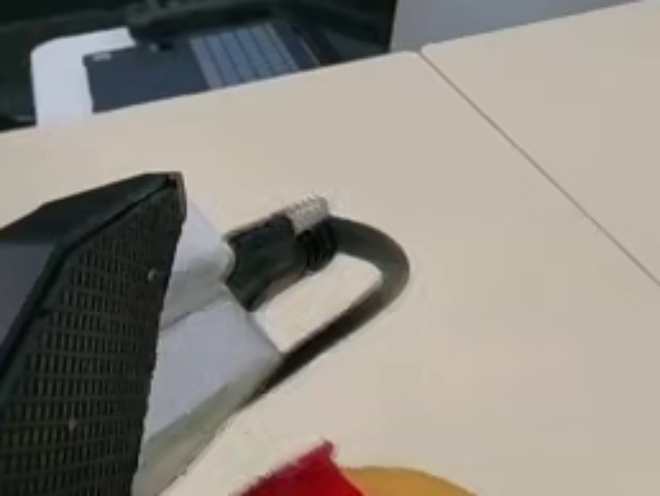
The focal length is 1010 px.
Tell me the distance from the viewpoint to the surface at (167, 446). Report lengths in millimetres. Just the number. 147
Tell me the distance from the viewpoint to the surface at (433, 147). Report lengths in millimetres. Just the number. 595
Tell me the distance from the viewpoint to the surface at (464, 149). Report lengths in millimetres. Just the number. 588
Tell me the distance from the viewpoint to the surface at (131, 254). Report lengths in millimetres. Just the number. 92
